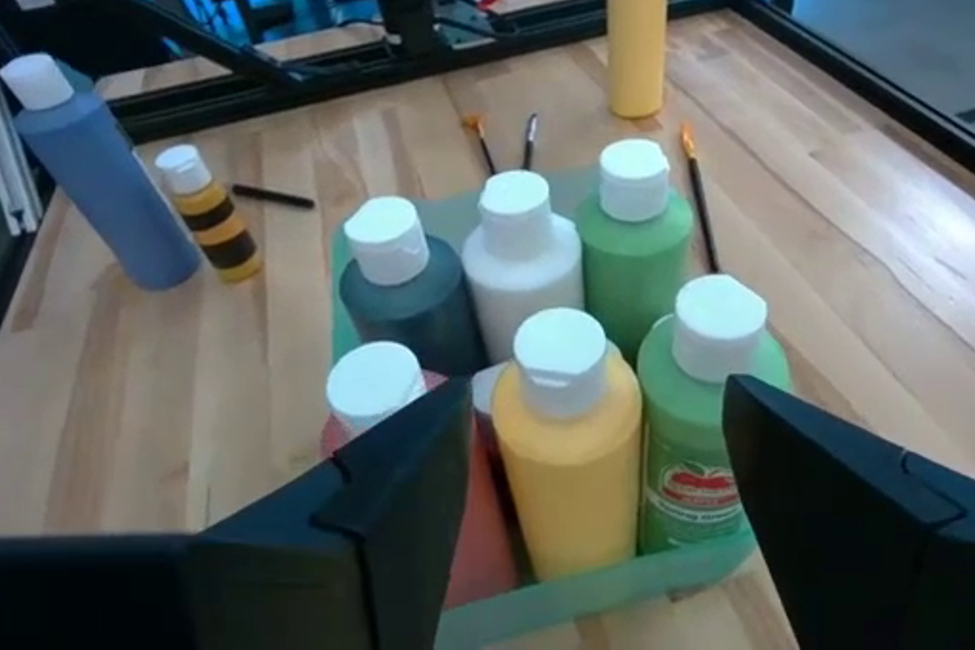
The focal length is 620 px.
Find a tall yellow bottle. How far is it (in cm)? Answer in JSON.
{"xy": [635, 42], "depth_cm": 52.2}
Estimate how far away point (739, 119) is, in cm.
55.6
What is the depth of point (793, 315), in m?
0.39
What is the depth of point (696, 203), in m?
0.48
